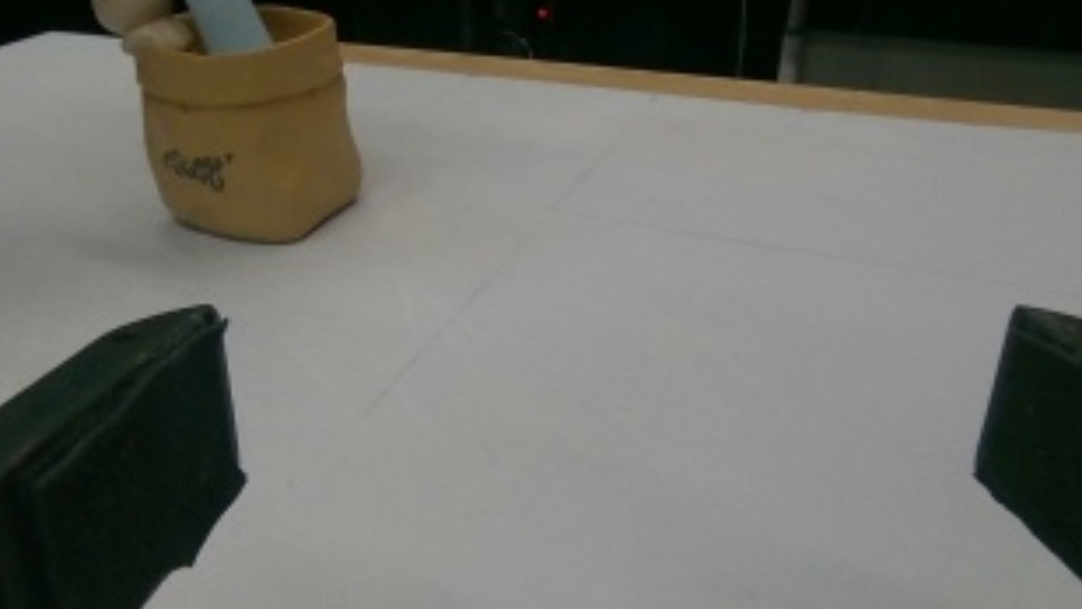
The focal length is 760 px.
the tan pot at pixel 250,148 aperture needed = 0.077 m
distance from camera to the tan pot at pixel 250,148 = 0.281 m
